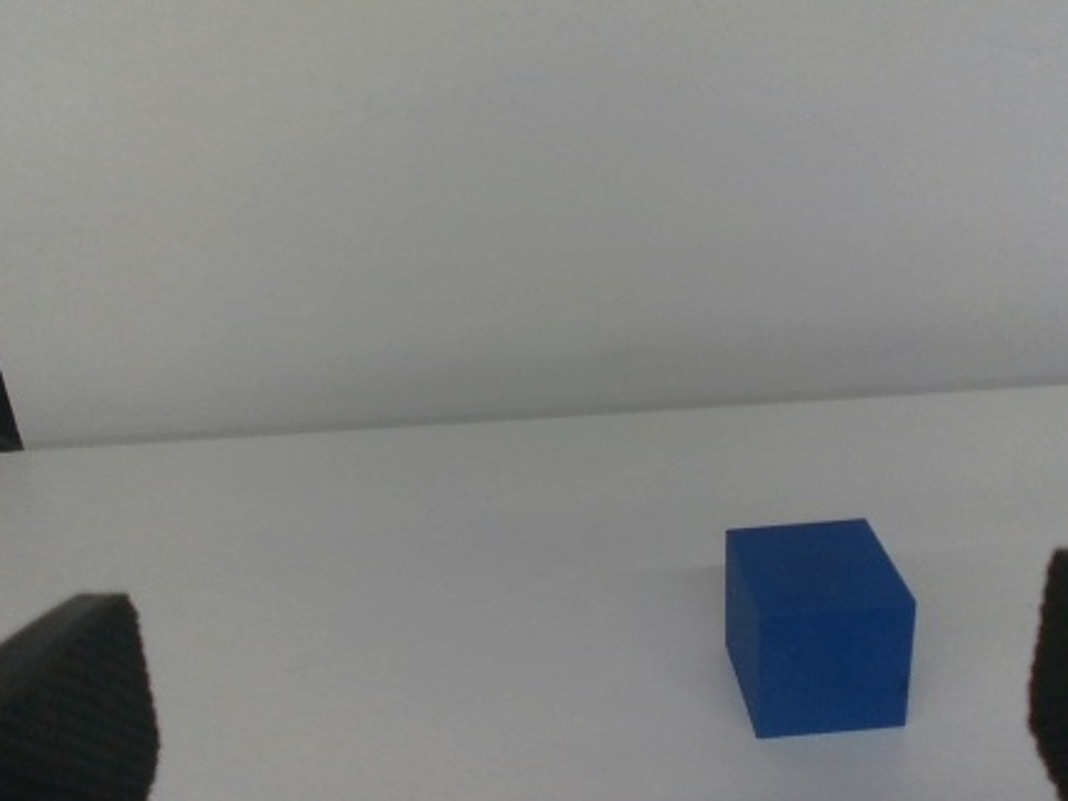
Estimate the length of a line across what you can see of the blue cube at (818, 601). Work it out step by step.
Actual span ≈ 6.8 cm
Endpoints: (812, 524), (829, 732)
Span in pixels = √((829 − 812)² + (732 − 524)²) = 209 px
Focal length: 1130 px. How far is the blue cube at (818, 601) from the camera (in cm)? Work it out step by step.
Depth = focal length × actual span / span in pixels = 1130 × 6.8 / 209 = 36.8 cm
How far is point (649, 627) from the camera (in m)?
0.432
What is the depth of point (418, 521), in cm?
51.1
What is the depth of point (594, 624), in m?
0.436
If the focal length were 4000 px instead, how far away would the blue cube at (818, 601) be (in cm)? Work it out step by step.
Depth = focal length × actual span / span in pixels = 4000 × 6.8 / 209 = 130.1 cm
